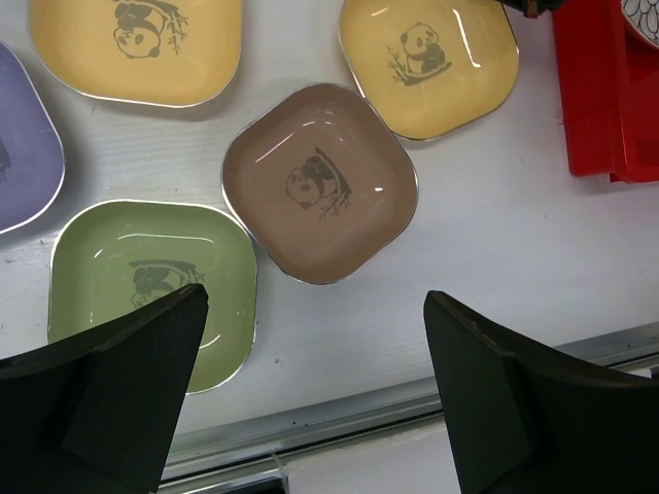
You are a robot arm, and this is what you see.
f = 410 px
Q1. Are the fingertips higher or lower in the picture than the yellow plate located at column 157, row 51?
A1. lower

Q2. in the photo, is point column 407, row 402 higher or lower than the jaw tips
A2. lower

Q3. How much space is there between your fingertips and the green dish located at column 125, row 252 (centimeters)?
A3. approx. 22.9 cm

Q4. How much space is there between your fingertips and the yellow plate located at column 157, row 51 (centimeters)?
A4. approx. 28.0 cm

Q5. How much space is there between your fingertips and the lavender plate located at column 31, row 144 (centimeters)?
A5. approx. 28.0 cm

